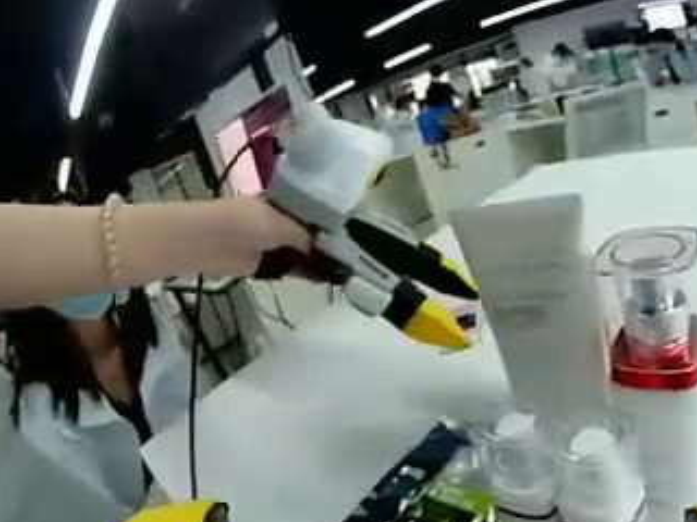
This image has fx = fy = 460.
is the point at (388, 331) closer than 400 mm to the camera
no
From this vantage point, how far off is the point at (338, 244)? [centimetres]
32.1 cm
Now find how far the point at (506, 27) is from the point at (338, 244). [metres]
5.437 m
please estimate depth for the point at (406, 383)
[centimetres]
43.7 cm
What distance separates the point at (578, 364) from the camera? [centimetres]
16.4 cm
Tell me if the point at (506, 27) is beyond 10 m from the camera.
no
